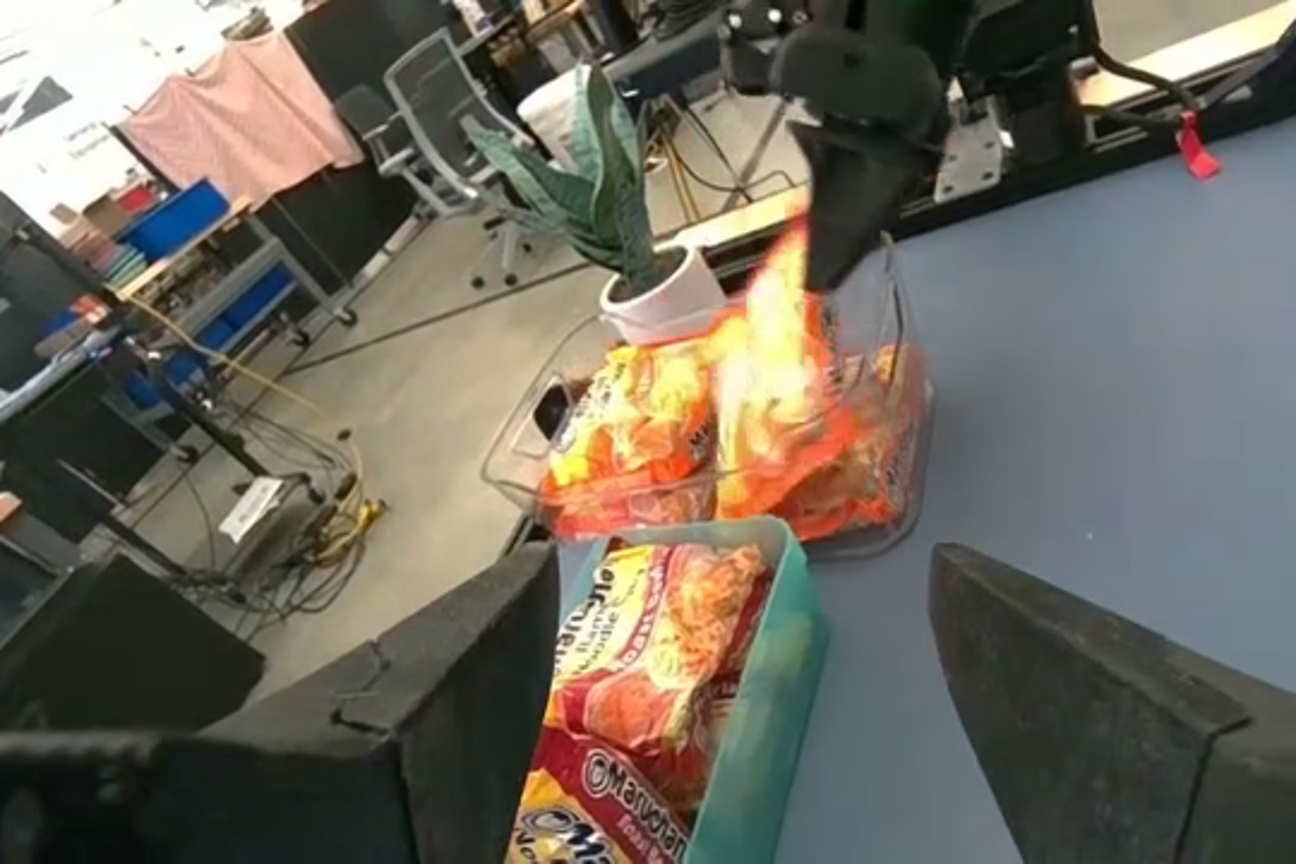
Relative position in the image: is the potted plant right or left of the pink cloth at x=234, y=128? Right
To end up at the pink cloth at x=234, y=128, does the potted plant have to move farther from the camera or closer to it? Farther
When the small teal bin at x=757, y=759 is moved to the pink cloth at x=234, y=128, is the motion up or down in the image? Up
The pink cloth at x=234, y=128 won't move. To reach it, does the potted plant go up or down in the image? Up
